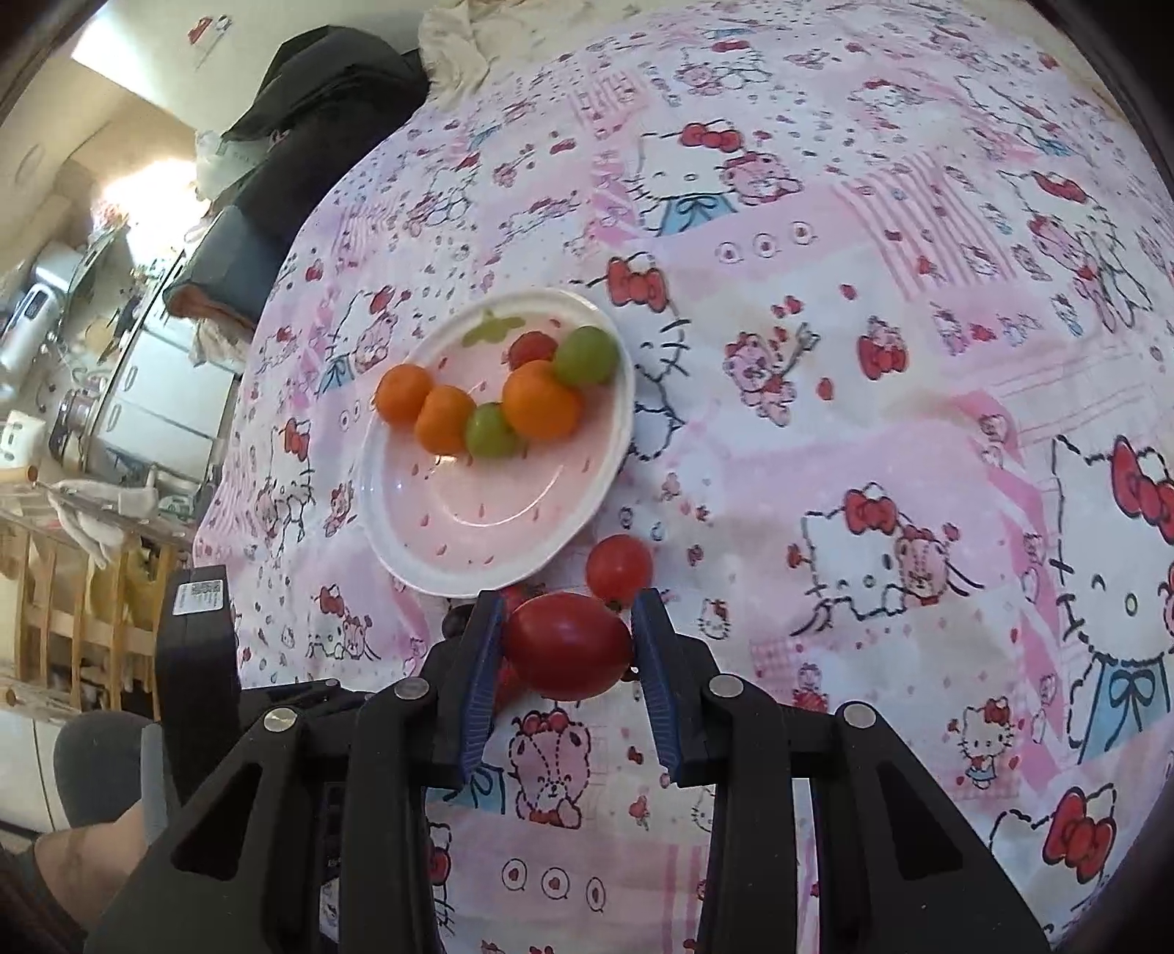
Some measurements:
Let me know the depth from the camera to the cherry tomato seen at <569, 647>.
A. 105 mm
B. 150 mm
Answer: A
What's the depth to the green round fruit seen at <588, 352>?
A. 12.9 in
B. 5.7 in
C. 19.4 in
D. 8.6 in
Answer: D
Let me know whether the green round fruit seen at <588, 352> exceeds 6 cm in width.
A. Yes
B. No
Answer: B
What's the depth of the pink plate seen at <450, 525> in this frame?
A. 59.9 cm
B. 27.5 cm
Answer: B
